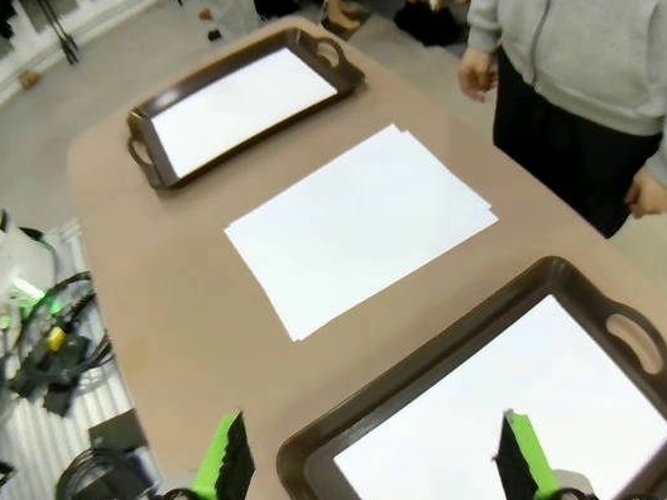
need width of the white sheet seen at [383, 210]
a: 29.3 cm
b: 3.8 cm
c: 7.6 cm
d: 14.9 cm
a: 29.3 cm
